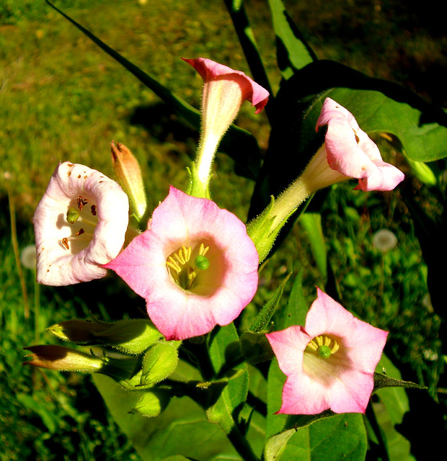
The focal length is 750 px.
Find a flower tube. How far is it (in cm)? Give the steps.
Position in the image: (327, 171)
Opposite edges: (252, 239), (368, 137)
Size in pixels = √((368 − 252)² + (239 − 137)²) = 154 px
Actual size ≈ 4.3 cm
Distance = focal length × actual size / size in pixels = 750 × 4.3 / 154 = 20.9 cm
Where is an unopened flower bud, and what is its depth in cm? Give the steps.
Position in the image: (109, 334)
Opposite edges: (47, 328), (159, 337)
Size in pixels = √((159 − 47)² + (337 − 328)²) = 112 px
Actual size ≈ 3.1 cm
Distance = focal length × actual size / size in pixels = 750 × 3.1 / 112 = 20.8 cm
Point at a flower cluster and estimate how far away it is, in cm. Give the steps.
Position in the image: (211, 251)
Opposite edges: (47, 193), (384, 331)
Size in pixels = √((384 − 47)² + (331 − 193)²) = 364 px
Actual size ≈ 9.6 cm
Distance = focal length × actual size / size in pixels = 750 × 9.6 / 364 = 19.8 cm
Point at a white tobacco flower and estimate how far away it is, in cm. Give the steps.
Position in the image: (78, 225)
Opposite edges: (61, 285), (93, 170)
Size in pixels = √((93 − 61)² + (285 − 170)²) = 119 px
Actual size ≈ 3.3 cm
Distance = focal length × actual size / size in pixels = 750 × 3.3 / 119 = 20.8 cm
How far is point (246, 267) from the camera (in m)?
0.185
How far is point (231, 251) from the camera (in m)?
0.189
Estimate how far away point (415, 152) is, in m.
0.230
